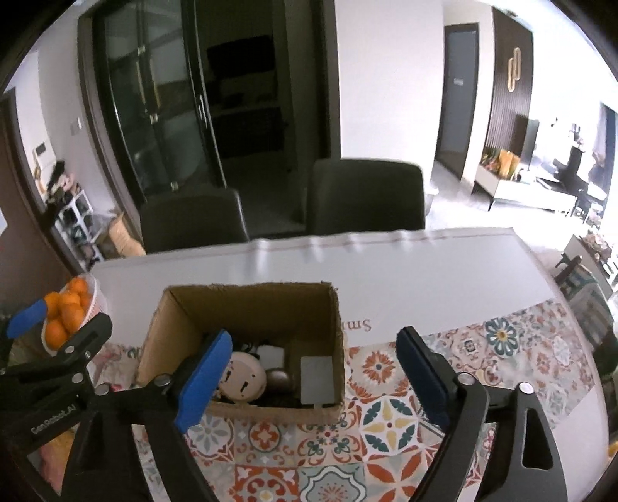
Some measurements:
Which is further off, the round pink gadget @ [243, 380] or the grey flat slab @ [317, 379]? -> grey flat slab
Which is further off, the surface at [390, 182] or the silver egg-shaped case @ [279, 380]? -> surface at [390, 182]
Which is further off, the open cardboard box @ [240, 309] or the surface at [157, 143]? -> surface at [157, 143]
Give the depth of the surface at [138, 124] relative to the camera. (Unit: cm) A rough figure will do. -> 101
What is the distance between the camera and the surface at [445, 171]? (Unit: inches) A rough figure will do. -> 105
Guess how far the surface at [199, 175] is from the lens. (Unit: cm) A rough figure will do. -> 135
